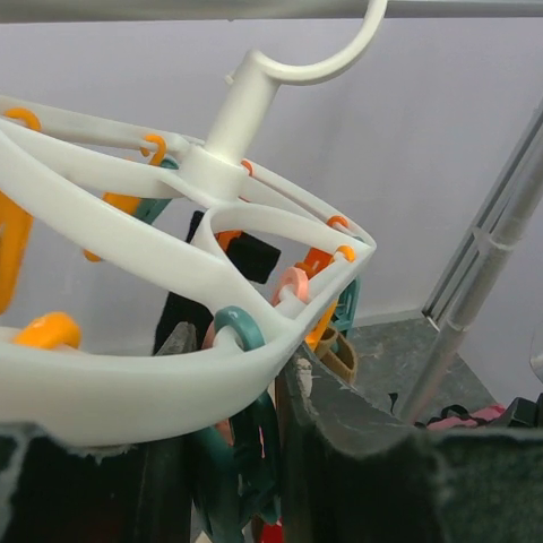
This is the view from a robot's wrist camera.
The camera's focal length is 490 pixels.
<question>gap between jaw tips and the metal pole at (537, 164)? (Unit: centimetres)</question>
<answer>roughly 30cm</answer>
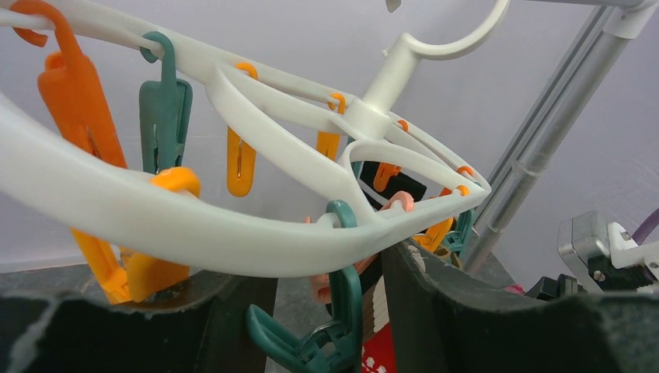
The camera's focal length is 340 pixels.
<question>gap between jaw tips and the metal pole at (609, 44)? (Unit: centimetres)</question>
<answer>roughly 30cm</answer>
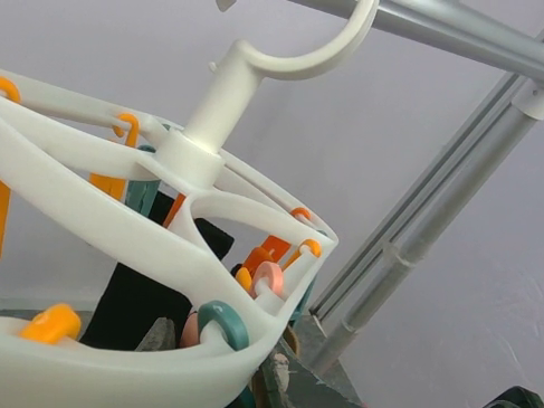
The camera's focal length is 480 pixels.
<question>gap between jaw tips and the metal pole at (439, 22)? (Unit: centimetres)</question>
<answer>roughly 16cm</answer>
